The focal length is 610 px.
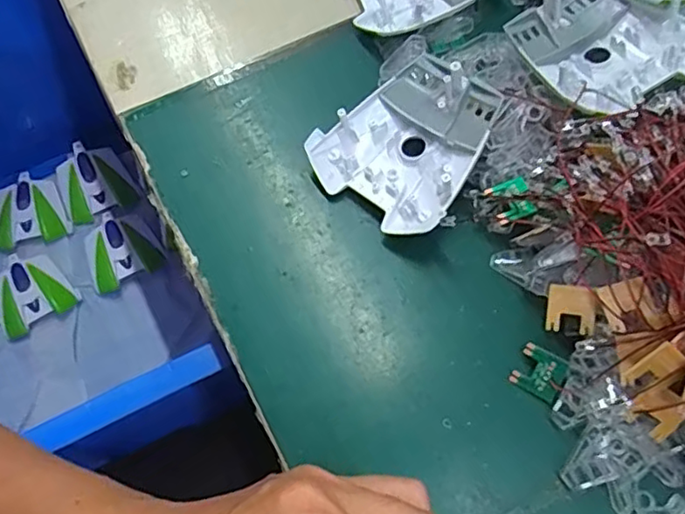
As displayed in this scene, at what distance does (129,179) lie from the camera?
2.647 feet

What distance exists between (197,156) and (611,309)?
0.891 feet

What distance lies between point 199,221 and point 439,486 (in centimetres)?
21.8

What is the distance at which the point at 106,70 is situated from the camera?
1.429 ft

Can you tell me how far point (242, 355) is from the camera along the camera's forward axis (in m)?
0.36

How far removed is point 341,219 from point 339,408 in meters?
0.12

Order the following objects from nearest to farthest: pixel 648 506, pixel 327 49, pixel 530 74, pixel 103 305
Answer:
1. pixel 648 506
2. pixel 530 74
3. pixel 327 49
4. pixel 103 305

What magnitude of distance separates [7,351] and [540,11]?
70.0 cm

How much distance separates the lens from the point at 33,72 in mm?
741

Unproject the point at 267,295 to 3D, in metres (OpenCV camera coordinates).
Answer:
(-0.046, 0.023, 0.372)

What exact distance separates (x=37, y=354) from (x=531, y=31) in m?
0.67

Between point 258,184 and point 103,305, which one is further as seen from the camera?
point 103,305

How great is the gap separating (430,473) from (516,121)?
21.7 centimetres

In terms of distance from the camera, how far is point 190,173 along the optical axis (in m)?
0.41

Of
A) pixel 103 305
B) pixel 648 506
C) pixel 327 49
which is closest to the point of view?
pixel 648 506

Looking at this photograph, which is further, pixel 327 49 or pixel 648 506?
pixel 327 49

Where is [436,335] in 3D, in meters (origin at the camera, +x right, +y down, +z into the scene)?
(0.056, 0.046, 0.361)

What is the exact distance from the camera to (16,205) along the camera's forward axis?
789mm

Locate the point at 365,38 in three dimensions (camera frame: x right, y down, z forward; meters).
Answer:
(0.017, -0.161, 0.446)

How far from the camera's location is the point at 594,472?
0.32 m

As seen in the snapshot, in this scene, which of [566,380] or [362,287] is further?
[362,287]

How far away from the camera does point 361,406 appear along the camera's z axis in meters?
0.35

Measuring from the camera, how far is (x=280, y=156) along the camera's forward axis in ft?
1.34
